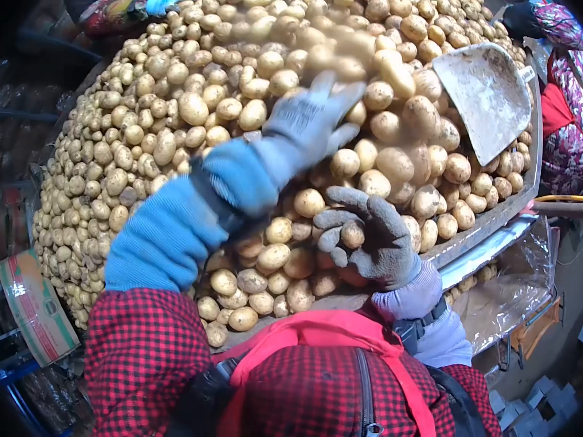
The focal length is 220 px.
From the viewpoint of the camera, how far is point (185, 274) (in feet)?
0.72

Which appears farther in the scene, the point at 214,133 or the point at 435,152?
the point at 214,133

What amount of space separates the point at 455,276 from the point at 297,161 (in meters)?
0.37

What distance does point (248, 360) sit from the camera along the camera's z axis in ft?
0.56

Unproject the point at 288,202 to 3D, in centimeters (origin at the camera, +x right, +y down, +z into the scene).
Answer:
(-0.5, -2.7, 36.8)

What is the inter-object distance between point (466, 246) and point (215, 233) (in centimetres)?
40.3

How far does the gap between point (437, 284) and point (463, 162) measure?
0.20m

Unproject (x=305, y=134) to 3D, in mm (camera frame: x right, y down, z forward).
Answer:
(15, -92, 231)

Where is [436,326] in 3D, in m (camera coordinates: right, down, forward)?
(0.219, 0.165, 0.258)

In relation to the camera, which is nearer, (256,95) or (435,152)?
(435,152)

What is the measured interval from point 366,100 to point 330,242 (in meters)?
0.19

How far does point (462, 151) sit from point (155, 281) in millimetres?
494

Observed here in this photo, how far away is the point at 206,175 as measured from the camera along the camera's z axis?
0.22 metres

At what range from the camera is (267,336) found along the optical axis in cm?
18.6

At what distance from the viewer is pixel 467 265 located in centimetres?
33.0

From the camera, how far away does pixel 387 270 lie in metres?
0.26

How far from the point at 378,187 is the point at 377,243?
0.07 metres

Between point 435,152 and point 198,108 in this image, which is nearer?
point 435,152

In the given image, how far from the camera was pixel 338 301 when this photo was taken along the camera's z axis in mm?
351

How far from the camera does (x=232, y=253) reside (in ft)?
1.22

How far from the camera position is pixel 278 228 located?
342mm
